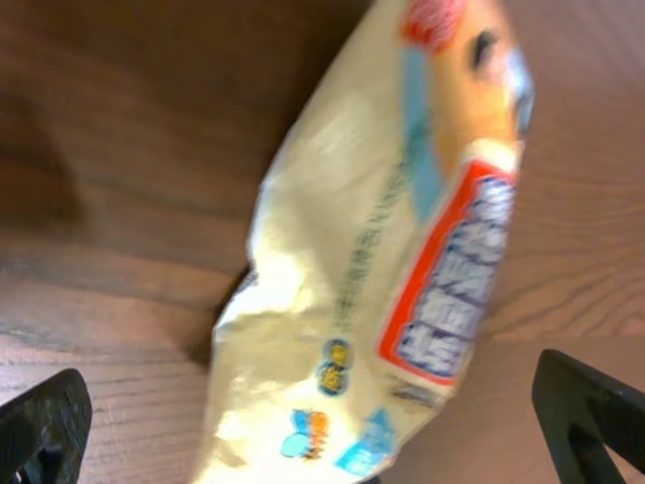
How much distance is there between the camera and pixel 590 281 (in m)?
0.359

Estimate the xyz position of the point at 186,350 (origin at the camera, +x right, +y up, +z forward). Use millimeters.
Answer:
(-50, -40, 157)

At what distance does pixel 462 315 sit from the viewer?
119mm

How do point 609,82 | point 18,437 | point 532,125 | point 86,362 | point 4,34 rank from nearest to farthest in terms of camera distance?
point 18,437 < point 4,34 < point 86,362 < point 532,125 < point 609,82

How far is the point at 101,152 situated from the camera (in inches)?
4.98

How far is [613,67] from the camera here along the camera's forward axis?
309 mm

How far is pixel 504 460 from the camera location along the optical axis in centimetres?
33.5

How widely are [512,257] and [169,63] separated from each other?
0.759ft

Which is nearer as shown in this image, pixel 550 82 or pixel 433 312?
pixel 433 312

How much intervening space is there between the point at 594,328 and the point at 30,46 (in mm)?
435

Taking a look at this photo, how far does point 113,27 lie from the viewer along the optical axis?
4.79 inches

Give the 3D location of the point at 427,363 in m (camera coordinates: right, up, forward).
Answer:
(0.029, -0.033, 0.121)

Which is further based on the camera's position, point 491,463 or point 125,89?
point 491,463

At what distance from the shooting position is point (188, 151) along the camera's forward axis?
0.467 feet

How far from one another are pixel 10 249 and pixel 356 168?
10.1cm

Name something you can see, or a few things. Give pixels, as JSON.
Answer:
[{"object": "packet", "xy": [397, 256]}]

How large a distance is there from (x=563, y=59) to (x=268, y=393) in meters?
0.261

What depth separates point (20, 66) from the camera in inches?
4.35
